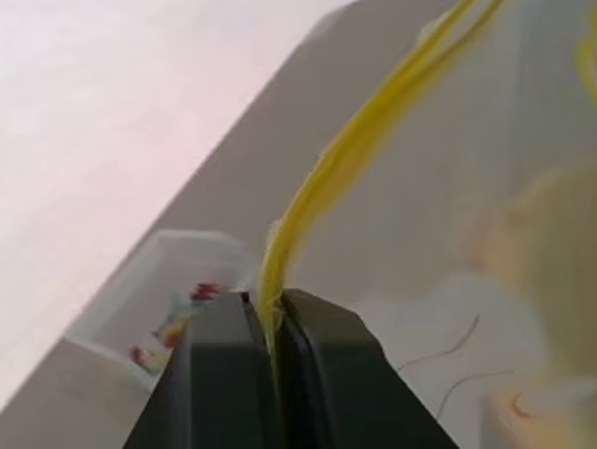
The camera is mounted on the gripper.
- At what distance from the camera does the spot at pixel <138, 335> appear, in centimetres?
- About 51.0 cm from the camera.
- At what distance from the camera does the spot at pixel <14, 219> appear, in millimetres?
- 808 mm, roughly.
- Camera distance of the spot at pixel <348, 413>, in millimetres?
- I'd estimate 69 mm.
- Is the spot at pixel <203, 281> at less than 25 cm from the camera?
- No
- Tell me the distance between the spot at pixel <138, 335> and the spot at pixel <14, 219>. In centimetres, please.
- Looks like 36.8 cm.
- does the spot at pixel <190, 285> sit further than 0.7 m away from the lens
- No
